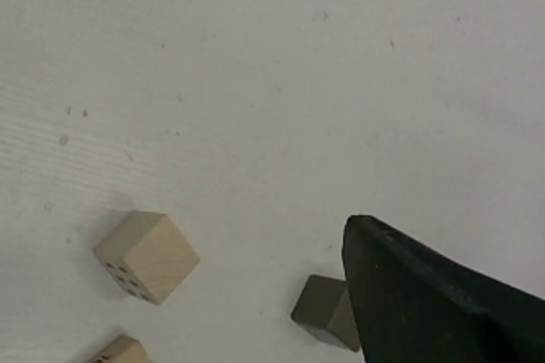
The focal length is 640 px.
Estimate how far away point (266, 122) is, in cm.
35.3
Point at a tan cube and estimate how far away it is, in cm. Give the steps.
Pixel: (145, 255)
Edges: (118, 226), (176, 284)
Size in the image = √((176 - 118)² + (284 - 226)²) = 82 px
Physical size ≈ 3.8 cm
Distance from the camera = focal length × physical size / size in the image = 640 × 3.8 / 82 = 29.7 cm
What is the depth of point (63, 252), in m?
0.289
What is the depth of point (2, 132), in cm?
27.6
